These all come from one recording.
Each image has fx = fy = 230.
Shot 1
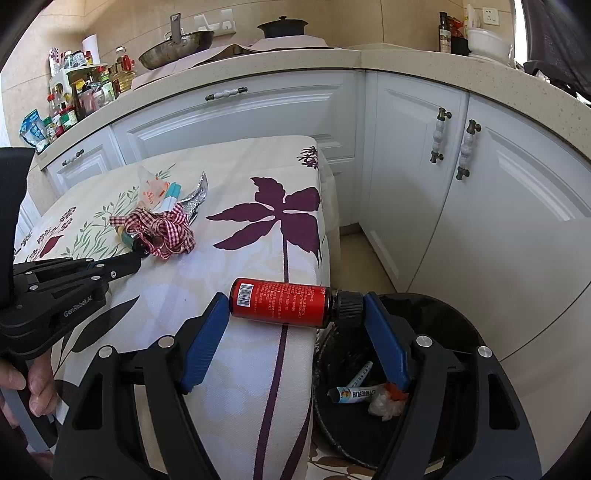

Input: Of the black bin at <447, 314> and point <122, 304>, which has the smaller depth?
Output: point <122, 304>
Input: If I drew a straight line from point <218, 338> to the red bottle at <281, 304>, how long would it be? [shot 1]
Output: 3.6 centimeters
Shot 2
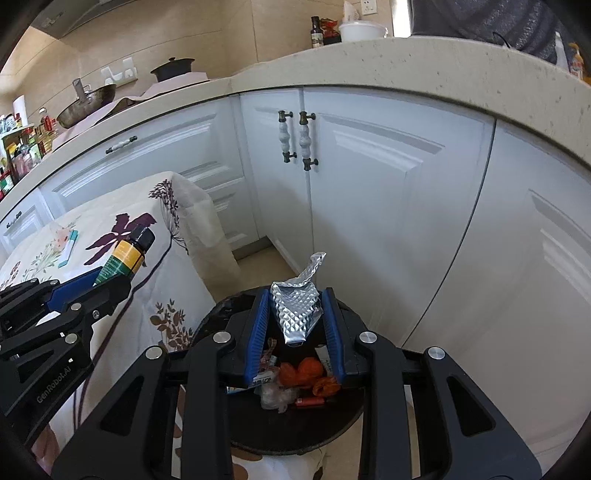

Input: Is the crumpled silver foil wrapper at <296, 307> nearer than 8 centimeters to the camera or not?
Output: nope
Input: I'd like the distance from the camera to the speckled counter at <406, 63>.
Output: 15.2 centimeters
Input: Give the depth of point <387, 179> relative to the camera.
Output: 29.2 centimeters
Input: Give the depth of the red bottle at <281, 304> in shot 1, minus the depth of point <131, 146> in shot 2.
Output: -42.9 centimeters
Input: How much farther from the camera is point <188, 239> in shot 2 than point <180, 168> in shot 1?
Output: 14.8 centimeters
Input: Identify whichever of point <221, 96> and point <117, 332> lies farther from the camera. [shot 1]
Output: point <221, 96>
